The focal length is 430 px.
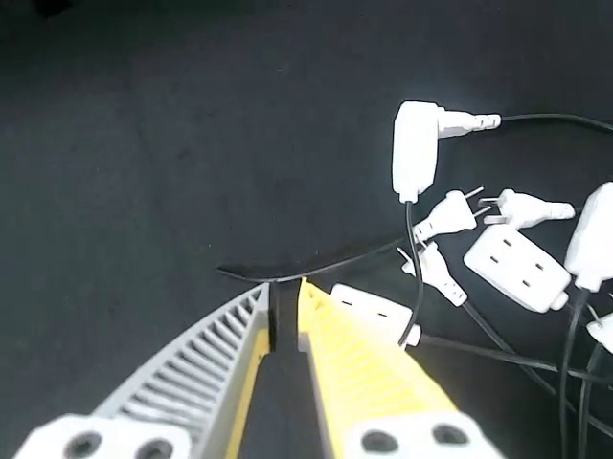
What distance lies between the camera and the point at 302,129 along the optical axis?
27.9cm

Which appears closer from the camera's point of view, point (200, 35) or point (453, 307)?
point (453, 307)

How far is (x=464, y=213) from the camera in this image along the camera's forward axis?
0.250 m

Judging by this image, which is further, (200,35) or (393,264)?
(200,35)

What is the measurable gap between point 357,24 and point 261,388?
0.238 metres

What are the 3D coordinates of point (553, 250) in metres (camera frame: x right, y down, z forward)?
(0.150, 0.015, 0.255)

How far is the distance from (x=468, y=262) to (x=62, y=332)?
26.4 cm

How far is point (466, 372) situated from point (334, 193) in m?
0.132

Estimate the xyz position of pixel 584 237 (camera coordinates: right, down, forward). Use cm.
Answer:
(15.0, 0.7, 22.7)

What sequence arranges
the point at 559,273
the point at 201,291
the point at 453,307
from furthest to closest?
1. the point at 201,291
2. the point at 453,307
3. the point at 559,273

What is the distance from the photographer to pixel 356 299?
24.9cm

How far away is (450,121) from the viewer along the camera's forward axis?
25.0cm

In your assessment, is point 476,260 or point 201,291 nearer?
point 476,260

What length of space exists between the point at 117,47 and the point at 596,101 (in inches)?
12.03

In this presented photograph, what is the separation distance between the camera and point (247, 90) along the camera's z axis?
285mm

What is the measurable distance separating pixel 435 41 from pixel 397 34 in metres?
0.023

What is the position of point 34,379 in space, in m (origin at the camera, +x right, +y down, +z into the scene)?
(-0.176, 0.105, 0.295)

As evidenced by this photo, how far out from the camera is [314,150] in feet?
0.908

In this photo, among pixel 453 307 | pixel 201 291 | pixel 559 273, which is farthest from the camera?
pixel 201 291

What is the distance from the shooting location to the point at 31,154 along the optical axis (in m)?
0.304

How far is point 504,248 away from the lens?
0.240 metres

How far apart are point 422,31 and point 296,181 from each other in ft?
0.398

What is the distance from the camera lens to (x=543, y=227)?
257 millimetres
